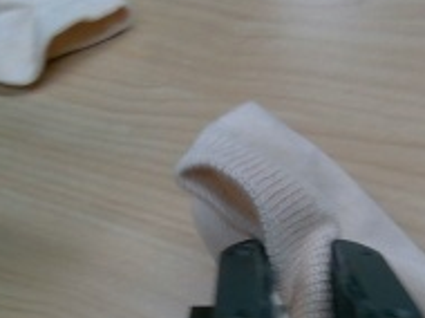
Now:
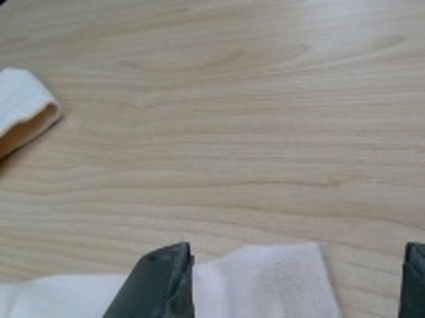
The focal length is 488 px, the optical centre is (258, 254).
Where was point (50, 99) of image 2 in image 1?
[122, 2]
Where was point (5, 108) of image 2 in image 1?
[63, 0]
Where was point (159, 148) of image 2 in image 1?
[275, 86]
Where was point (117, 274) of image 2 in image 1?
hidden
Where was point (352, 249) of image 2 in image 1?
out of view
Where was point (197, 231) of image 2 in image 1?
hidden
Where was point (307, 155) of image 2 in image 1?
out of view
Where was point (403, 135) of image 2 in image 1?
out of view
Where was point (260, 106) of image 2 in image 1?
[402, 62]
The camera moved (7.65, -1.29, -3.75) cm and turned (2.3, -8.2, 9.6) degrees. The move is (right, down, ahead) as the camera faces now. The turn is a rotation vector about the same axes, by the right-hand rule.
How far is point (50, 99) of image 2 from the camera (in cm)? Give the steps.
Same point in image 1: (122, 2)
Lens distortion: small
Without the rotation = (122, 2) rotated by (-2.3, 8.2, -9.6) degrees = (160, 53)
Parallax in x = 160 - 50 = 110 px
Pixels from centre = 160 - 258 = -98 px
Depth = (focal length * move right - pixels from centre * move ahead) / parallax = (488 * 7.65 - (-98) * (-3.75)) / 110 = (3733.2 - 367.5) / 110 = 3365.7 / 110 = 30.6 cm
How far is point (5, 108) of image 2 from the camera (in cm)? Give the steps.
Same point in image 1: (63, 0)
Lens distortion: small
Without the rotation = (63, 0) rotated by (-2.3, 8.2, -9.6) degrees = (108, 64)
Parallax in x = 108 - 5 = 103 px
Pixels from centre = 108 - 258 = -150 px
Depth = (focal length * move right - pixels from centre * move ahead) / parallax = (488 * 7.65 - (-150) * (-3.75)) / 103 = (3733.2 - 562.5) / 103 = 3170.7 / 103 = 30.8 cm
